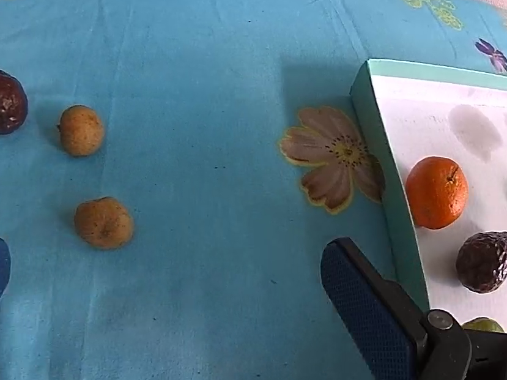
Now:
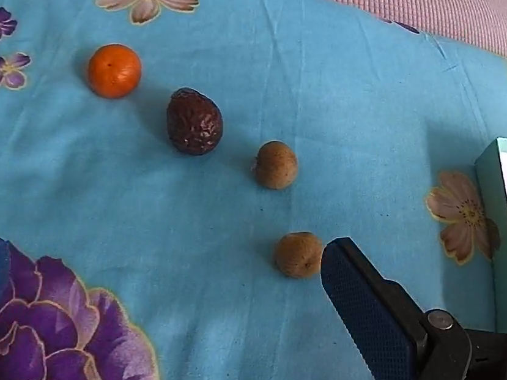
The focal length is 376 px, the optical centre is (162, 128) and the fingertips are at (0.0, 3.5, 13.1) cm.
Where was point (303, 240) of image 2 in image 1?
[95, 206]
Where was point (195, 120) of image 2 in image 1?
out of view
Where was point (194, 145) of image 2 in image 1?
out of view
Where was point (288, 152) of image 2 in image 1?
[87, 114]
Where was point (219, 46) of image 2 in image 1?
[43, 22]
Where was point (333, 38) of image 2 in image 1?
out of view
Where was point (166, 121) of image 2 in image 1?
out of view
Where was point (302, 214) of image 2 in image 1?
[114, 178]
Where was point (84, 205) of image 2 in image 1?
out of view
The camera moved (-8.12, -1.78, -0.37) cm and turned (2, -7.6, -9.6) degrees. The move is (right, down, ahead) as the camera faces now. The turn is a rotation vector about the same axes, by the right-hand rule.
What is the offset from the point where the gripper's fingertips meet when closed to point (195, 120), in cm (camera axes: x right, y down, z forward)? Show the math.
Same point in image 1: out of view, so can't triangulate
Estimated depth ≈ 20.2 cm
Right of the camera = (x − centre x) × depth ÷ focal length = (195 − 162) × 20.2 ÷ 376 = 1.8 cm
Down from the camera = (y − centre y) × depth ÷ focal length = (120 − 128) × 20.2 ÷ 376 = -0.4 cm
Offset = (right, down, depth) − fingertips = (1.8, -0.4, 20.2) − (0.0, 3.5, 13.1) = (1.8, -3.9, 7.1) cm
Would closing now pinch that exact spot? no
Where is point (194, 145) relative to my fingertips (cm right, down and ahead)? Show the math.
Same point in image 1: out of view, so can't triangulate
Estimated depth ≈ 20.7 cm
Right of the camera = (x − centre x) × depth ÷ focal length = (194 − 162) × 20.7 ÷ 376 = 1.8 cm
Down from the camera = (y − centre y) × depth ÷ focal length = (145 − 128) × 20.7 ÷ 376 = 0.9 cm
Offset = (right, down, depth) − fingertips = (1.8, 0.9, 20.7) − (0.0, 3.5, 13.1) = (1.8, -2.6, 7.6) cm
Would closing now pinch that exact spot? no
